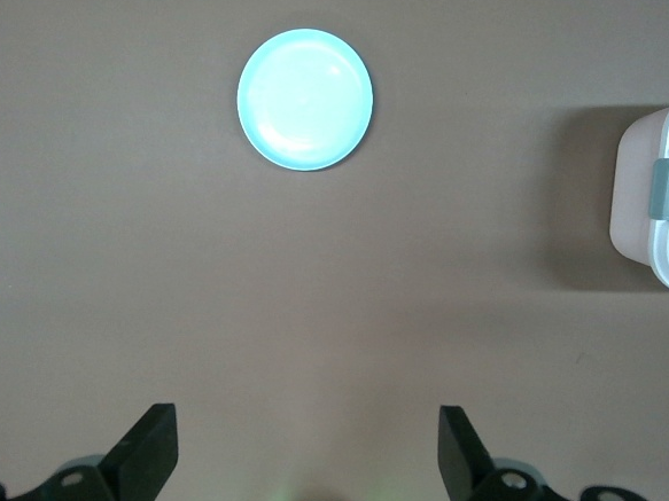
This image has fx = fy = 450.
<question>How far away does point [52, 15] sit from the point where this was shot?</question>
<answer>Close to 63.0 centimeters.</answer>
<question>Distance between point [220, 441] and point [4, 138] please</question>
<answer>I'd say 56.9 centimeters.</answer>
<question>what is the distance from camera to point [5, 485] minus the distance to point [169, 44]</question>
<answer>Approximately 11.7 centimeters.</answer>
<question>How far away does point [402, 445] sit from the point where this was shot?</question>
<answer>Around 69.3 centimeters.</answer>
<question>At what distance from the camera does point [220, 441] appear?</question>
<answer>71.0 centimeters from the camera.</answer>
